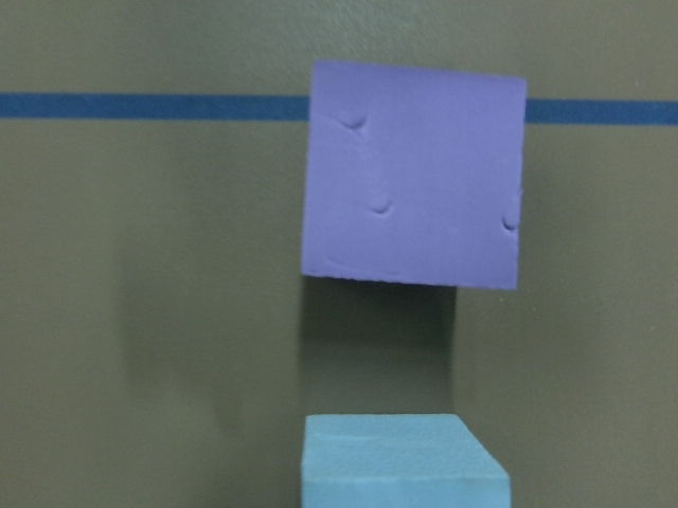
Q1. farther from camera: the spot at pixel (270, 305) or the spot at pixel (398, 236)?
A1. The spot at pixel (270, 305)

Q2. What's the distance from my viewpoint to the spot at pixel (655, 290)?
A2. 199 mm

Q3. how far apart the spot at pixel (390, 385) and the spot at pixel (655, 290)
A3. 115 mm

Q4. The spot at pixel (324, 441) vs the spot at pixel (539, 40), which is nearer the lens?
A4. The spot at pixel (324, 441)

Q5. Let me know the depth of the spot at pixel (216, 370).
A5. 193 mm

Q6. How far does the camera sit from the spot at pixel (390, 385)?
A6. 195 mm

